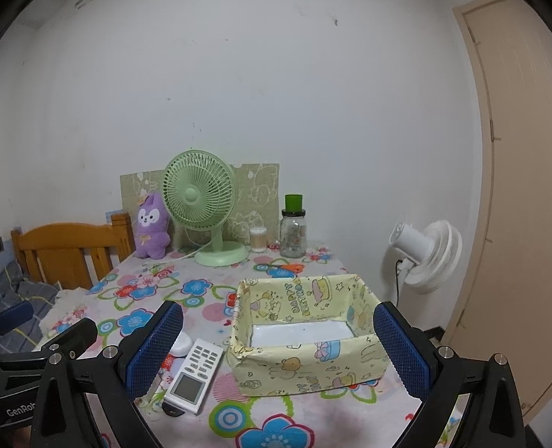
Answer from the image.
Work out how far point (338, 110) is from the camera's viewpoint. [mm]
From the viewpoint of this photo, point (338, 110) is 715mm away.

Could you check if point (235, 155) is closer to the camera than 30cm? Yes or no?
No

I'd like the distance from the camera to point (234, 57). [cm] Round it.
In camera coordinates, point (234, 57) has a depth of 63cm.

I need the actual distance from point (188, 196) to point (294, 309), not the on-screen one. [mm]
The segment joining point (188, 196) and point (294, 309) has a length of 367mm.

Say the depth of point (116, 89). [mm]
Seen from the camera, point (116, 89) lies at a depth of 598mm.

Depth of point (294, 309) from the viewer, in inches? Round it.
The depth of point (294, 309) is 14in.

